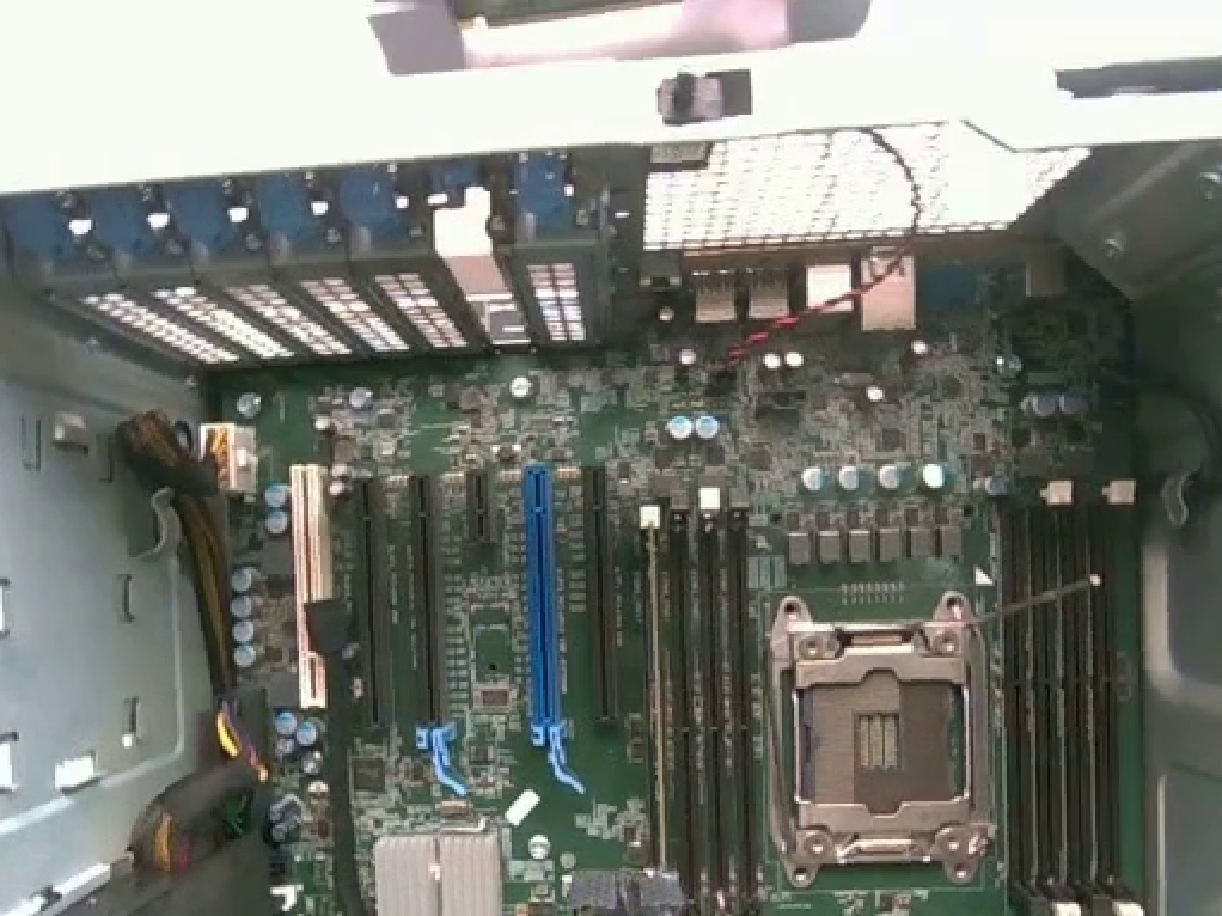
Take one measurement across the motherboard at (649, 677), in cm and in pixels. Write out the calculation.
True size ~ 30.8 cm
Edge pixels: (269, 696), (1136, 654)
Apparent size = sqrt((1136 - 269)**2 + (696 - 654)**2) = 868 px
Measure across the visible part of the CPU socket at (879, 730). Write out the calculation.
True size ~ 8.3 cm
Edge pixels: (876, 623), (883, 862)
Apparent size = sqrt((883 - 876)**2 + (862 - 623)**2) = 239 px
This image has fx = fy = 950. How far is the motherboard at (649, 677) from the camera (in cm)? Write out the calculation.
Distance from the camera = focal length * true size / apparent size = 950 * 30.8 / 868 = 33.7 cm
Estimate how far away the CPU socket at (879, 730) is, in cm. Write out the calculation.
Distance from the camera = focal length * true size / apparent size = 950 * 8.3 / 239 = 33.0 cm
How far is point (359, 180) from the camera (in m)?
0.215
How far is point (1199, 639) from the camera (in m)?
0.302
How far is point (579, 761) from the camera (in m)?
0.339
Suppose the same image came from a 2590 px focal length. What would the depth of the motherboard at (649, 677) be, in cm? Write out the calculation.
Distance from the camera = focal length * true size / apparent size = 2590 * 30.8 / 868 = 91.9 cm
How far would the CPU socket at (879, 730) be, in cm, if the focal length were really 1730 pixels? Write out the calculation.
Distance from the camera = focal length * true size / apparent size = 1730 * 8.3 / 239 = 60.1 cm
